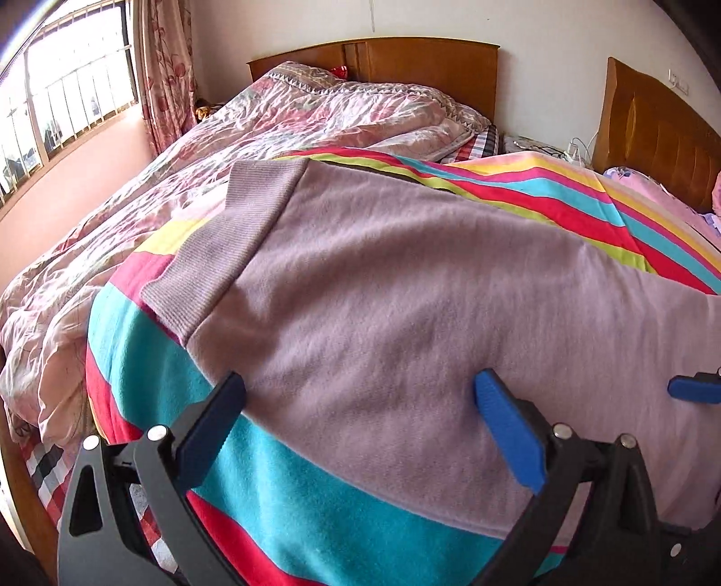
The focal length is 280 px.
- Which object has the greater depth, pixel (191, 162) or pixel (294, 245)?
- pixel (191, 162)
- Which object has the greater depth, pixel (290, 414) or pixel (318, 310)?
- pixel (318, 310)
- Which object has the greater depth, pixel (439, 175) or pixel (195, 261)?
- pixel (439, 175)
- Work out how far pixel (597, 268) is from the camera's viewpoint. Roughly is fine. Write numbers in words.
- fourteen centimetres
